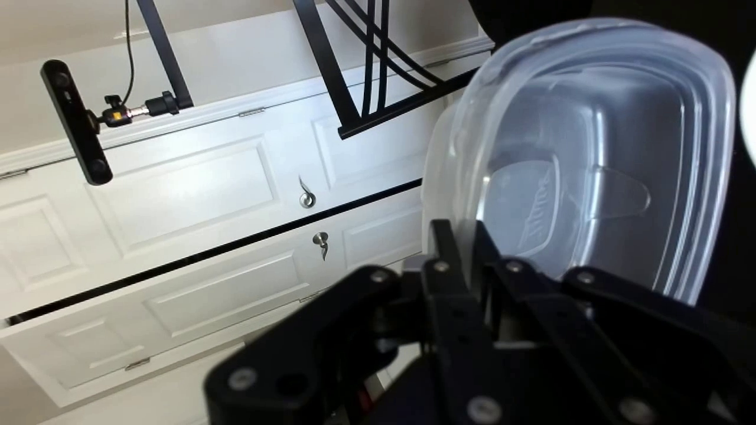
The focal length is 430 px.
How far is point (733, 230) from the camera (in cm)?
38.5
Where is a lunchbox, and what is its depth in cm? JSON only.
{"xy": [596, 148], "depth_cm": 20.4}
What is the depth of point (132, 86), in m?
1.24
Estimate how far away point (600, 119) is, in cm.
19.8
